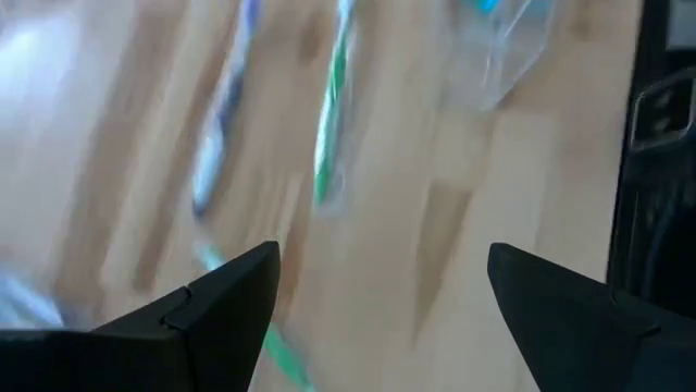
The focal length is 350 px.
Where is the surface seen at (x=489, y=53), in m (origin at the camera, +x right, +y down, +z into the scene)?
(0.111, -0.115, 0.278)

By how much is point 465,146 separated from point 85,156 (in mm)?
301

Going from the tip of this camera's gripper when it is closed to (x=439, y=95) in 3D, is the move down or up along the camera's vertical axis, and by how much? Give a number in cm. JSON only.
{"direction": "up", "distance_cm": 10.0}

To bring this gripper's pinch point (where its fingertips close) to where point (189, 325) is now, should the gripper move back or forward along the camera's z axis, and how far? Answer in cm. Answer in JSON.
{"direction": "back", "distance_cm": 5.0}

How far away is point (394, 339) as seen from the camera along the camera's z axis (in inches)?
9.78

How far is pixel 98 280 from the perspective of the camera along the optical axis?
263 mm

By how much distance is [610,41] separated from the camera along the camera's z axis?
275 mm

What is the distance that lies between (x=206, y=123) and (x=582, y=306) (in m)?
0.273

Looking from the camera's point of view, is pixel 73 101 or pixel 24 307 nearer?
pixel 24 307

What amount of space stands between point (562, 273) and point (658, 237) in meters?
0.225

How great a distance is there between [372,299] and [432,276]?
1.83 inches

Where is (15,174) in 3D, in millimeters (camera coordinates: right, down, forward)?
(-268, -19, 279)

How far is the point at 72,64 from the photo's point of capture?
292 millimetres

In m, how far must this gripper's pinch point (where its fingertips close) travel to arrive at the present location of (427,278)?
0.156

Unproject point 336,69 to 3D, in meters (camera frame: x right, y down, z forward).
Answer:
(-0.011, -0.101, 0.273)

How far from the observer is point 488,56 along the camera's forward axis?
27.8 cm

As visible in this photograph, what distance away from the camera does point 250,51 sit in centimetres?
28.7

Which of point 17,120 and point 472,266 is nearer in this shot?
point 472,266

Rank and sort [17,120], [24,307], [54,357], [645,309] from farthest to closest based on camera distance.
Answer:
[17,120] → [24,307] → [645,309] → [54,357]

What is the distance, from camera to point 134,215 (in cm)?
27.0

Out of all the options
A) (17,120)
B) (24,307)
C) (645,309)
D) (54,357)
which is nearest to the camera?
(54,357)

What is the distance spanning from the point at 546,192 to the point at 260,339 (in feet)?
0.796

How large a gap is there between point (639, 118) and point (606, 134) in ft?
0.074

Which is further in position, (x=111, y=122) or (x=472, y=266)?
(x=111, y=122)

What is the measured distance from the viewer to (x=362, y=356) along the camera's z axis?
24.7 centimetres

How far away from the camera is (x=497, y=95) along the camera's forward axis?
0.273m

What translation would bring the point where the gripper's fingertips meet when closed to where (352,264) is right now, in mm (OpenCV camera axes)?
(-9, 28, 148)
